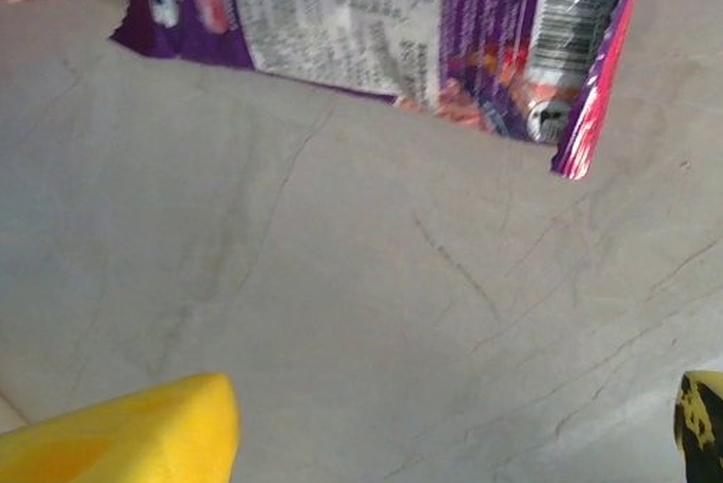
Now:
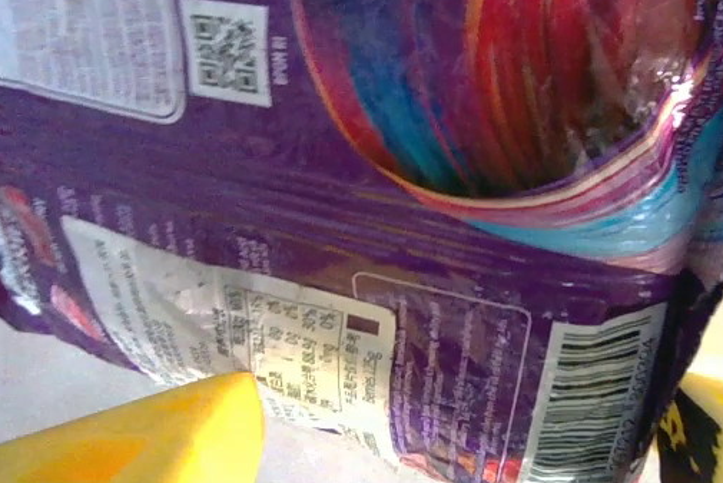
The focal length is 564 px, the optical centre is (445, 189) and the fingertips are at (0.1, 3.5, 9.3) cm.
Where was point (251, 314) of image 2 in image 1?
out of view
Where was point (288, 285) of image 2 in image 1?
out of view
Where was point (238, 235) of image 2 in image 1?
out of view
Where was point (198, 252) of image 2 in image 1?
out of view
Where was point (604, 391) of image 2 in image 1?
out of view
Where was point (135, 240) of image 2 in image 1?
out of view
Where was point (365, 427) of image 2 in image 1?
[422, 37]
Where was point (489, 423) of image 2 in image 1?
[509, 8]
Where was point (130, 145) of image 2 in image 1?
out of view
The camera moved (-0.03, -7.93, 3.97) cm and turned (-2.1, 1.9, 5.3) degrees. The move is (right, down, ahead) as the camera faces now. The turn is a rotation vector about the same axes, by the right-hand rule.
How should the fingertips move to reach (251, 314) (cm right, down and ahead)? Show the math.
In image 1: out of view, so can't triangulate
Depth by eye ~ 8.7 cm
Right of the camera = (x - centre x) * depth / focal length = (251 - 445) * 8.7 / 564 = -3.0 cm
Down from the camera = (y - centre y) * depth / focal length = (314 - 189) * 8.7 / 564 = 1.9 cm
From the fingertips = (right, down, depth) - fingertips = (-3.0, 1.9, 8.7) - (0.1, 3.5, 9.3) = (-3.1, -1.6, -0.6) cm
Would the fingertips close on that exact spot? maybe
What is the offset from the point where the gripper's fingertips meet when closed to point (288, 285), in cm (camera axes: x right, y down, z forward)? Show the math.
In image 1: out of view, so can't triangulate
Depth by eye ~ 8.1 cm
Right of the camera = (x - centre x) * depth / focal length = (288 - 445) * 8.1 / 564 = -2.3 cm
Down from the camera = (y - centre y) * depth / focal length = (285 - 189) * 8.1 / 564 = 1.4 cm
From the fingertips = (right, down, depth) - fingertips = (-2.3, 1.4, 8.1) - (0.1, 3.5, 9.3) = (-2.4, -2.1, -1.2) cm
Would the fingertips close on that exact spot? no
